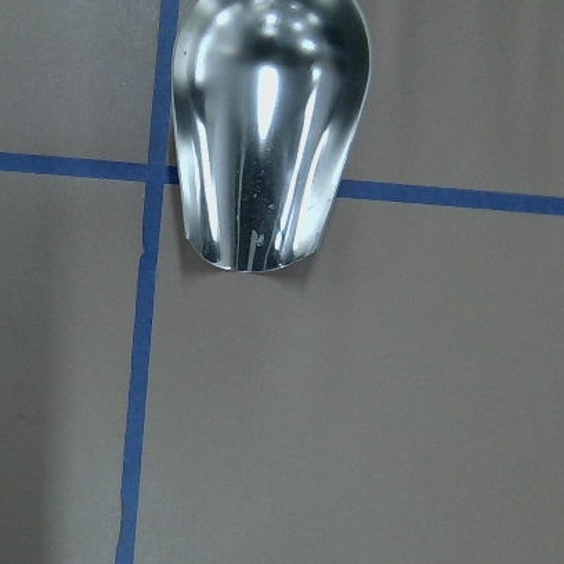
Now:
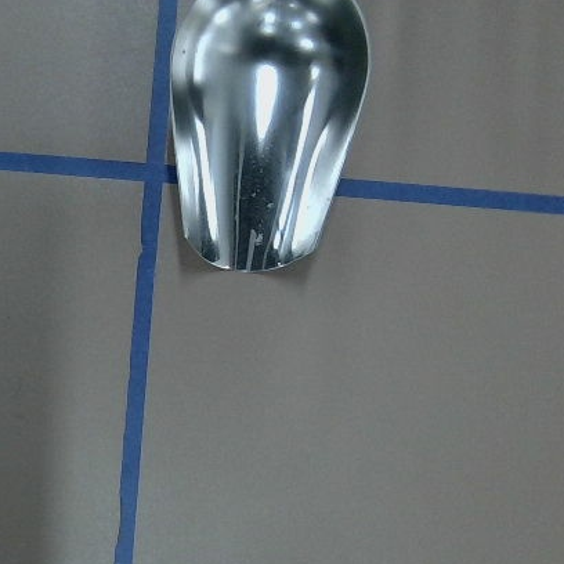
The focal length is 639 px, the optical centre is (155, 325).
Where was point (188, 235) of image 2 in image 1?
[189, 236]
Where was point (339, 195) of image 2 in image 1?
[340, 196]
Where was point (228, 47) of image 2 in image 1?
[230, 49]
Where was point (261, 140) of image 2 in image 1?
[263, 141]
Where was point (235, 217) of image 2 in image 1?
[236, 218]
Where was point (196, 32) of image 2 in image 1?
[198, 33]
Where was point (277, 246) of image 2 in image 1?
[278, 247]
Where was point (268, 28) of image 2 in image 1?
[270, 29]
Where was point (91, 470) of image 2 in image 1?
[93, 471]
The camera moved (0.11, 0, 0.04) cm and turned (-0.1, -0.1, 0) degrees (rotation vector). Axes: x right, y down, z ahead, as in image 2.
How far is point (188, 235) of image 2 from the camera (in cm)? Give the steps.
Same point in image 1: (189, 236)
Lens distortion: small
Without the rotation = (189, 236) rotated by (0.1, 0.1, 0) degrees = (190, 235)
Shift in x = 190 − 188 = 2 px, too small to triangulate
Depth ≈ 33.6 cm
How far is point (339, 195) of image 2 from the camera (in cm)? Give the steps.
Same point in image 1: (340, 196)
Lens distortion: small
Without the rotation = (340, 196) rotated by (0.1, 0.1, 0) degrees = (341, 195)
Shift in x = 341 − 339 = 2 px, too small to triangulate
Depth ≈ 34.8 cm
